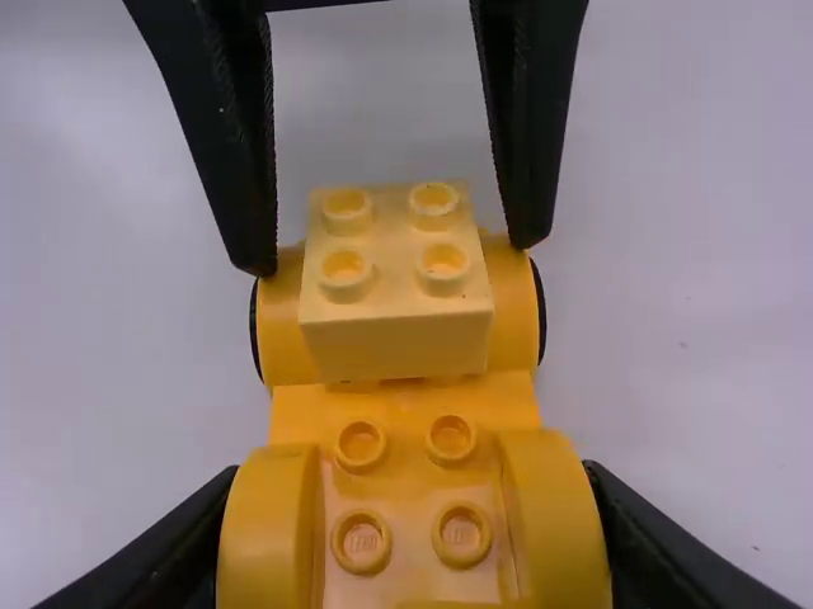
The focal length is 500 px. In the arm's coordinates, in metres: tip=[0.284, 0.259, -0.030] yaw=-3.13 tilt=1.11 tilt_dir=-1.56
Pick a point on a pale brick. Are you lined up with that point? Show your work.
Pale brick: pixel (396, 286)
Spot straight below the gripper: (411, 492)
Offset right in the picture ≈ -0.002 m
Offset up in the picture ≈ 0.026 m
Picture right, in the arm's axes = (cos(yaw), sin(yaw)) = (cos(-3.13), sin(-3.13)) = (-1.000, -0.012)
Picture up, in the arm's axes = (-sin(yaw), cos(yaw)) = (0.012, -1.000)
Move = offset right * picture right + offset up * picture up = -0.002 * (-1.000, -0.012) + 0.026 * (0.012, -1.000) = (0.002, -0.026) m
New position = tip + move = (0.284, 0.259) + (0.002, -0.026) = (0.286, 0.233) m
Distance to move = sqrt(0.002^2 + (-0.026)^2) = 0.026 m
Lined up (within 0.02 m)? 0.026 >= 0.02, so no
